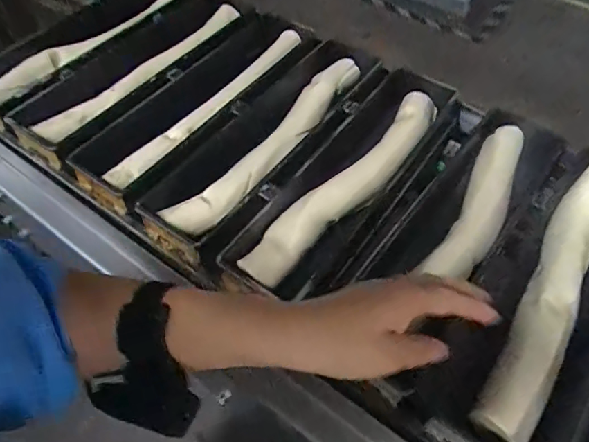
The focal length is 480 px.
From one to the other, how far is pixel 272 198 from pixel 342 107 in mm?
164

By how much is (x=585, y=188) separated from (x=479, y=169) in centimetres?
10.9

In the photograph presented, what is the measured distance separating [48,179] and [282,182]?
11.26 inches

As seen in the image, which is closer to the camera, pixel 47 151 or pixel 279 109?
pixel 47 151

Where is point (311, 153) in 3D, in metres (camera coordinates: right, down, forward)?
(0.020, -0.077, 0.549)

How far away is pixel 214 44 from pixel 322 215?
0.987ft

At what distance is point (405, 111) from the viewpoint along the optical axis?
24.49 inches

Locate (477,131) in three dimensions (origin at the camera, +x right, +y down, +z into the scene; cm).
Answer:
(22.5, -11.1, 59.7)

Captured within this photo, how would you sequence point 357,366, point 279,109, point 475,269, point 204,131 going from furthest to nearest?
point 279,109, point 204,131, point 475,269, point 357,366

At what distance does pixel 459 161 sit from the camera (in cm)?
59.5

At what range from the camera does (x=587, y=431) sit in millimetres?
419

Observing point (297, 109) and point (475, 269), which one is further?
point (297, 109)

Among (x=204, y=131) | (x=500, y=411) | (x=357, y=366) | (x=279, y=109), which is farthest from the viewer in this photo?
(x=279, y=109)

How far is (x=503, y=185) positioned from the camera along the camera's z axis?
54.9 cm

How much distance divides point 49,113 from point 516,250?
0.56m

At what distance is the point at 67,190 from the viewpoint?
0.55m

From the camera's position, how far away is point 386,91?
0.62 meters

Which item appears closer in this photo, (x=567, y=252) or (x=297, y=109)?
(x=567, y=252)

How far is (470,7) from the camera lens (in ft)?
7.45

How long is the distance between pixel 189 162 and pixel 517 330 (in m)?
0.37

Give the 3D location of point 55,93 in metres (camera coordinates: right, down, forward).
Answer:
(-0.293, -0.156, 0.575)

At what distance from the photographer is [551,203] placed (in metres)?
0.52

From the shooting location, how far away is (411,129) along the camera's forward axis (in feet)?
1.92
